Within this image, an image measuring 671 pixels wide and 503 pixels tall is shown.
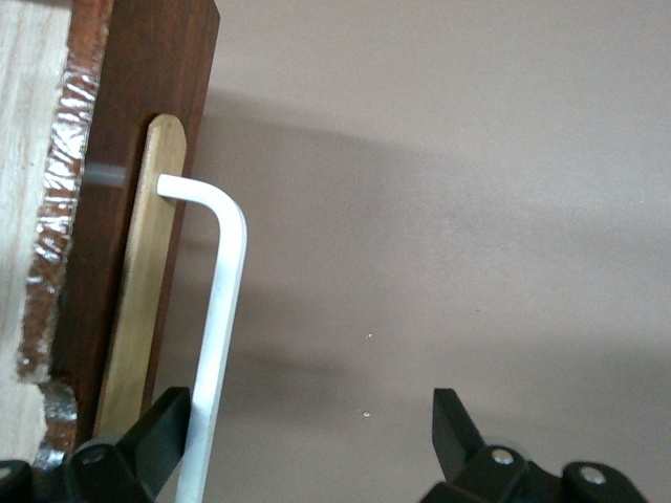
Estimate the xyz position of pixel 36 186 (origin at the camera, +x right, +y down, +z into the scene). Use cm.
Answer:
(-13.2, -3.1, 17.6)

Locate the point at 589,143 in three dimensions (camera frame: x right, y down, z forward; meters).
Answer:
(0.175, -0.079, 0.282)

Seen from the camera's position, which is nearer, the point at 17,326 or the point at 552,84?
the point at 17,326

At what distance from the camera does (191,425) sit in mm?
140

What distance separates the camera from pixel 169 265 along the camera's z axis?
154mm

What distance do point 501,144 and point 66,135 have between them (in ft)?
0.85

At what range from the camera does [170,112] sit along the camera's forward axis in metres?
0.15

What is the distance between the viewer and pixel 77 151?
106 millimetres

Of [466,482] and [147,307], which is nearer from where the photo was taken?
[466,482]

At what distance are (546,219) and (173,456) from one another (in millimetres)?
265

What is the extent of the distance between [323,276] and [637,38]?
275mm

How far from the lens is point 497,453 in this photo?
0.11 m

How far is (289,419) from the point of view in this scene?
0.28 metres

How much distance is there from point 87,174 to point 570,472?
0.475 feet

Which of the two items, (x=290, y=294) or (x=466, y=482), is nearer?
(x=466, y=482)

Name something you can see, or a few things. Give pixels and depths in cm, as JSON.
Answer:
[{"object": "white handle", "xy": [216, 345], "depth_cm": 13.8}]

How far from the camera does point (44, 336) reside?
106mm

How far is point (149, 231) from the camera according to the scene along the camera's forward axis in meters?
0.14
